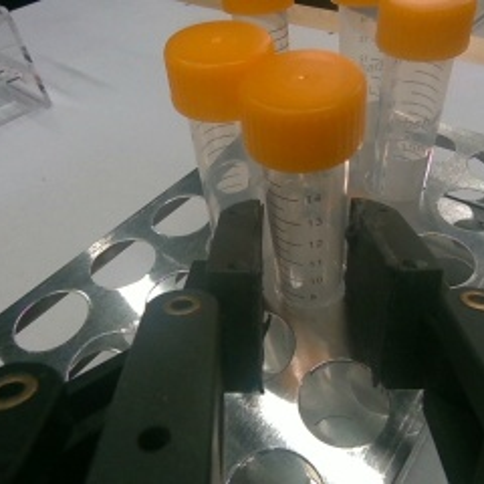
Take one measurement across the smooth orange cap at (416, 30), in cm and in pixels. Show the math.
Actual size ≈ 2.0 cm
Edge pixels: (378, 30), (470, 30)
Size in the image = 470 - 378 = 92 px
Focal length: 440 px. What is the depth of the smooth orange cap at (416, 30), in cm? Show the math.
Distance = focal length * actual size / size in the image = 440 * 2.0 / 92 = 9.6 cm
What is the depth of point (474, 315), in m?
0.07
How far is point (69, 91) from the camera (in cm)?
37.2
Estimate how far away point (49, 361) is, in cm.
10.3
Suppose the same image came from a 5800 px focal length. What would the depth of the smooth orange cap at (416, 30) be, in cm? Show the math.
Distance = focal length * actual size / size in the image = 5800 * 2.0 / 92 = 126.1 cm
